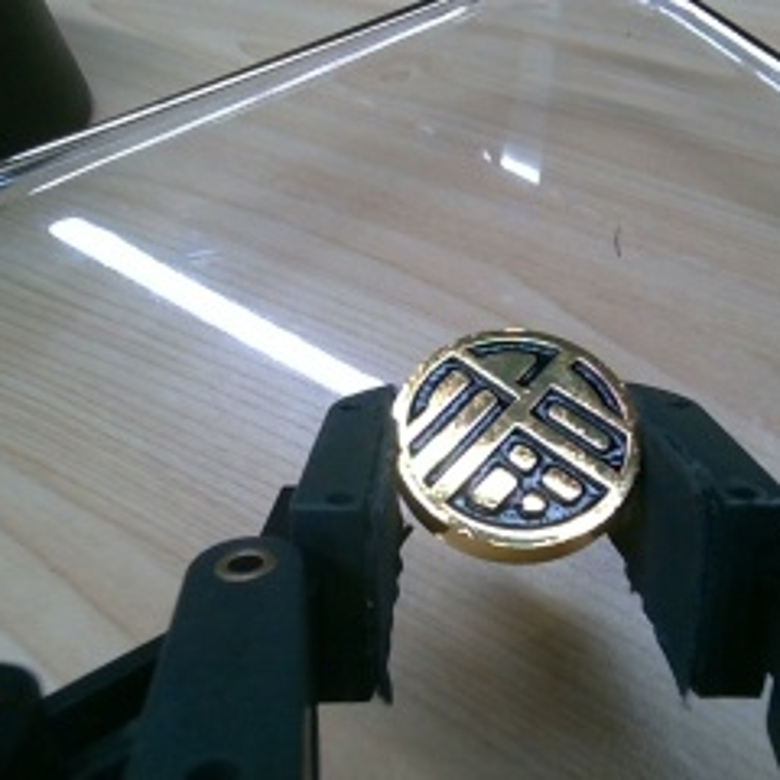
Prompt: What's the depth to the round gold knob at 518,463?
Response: That's 8.7 centimetres.

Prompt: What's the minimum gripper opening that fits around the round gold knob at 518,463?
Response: That'd be about 3.0 centimetres.

